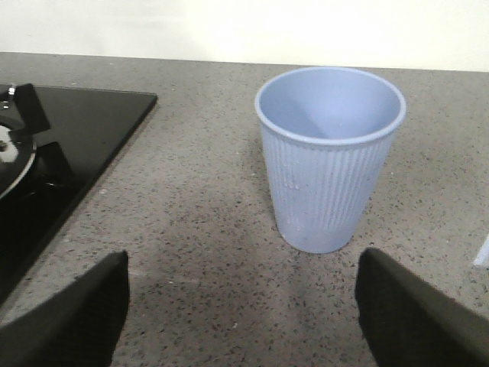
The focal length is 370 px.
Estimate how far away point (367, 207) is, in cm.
29.0
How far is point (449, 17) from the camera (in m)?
0.418
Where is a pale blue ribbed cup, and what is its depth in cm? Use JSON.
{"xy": [331, 120], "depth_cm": 24.0}
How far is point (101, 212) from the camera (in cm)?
30.3
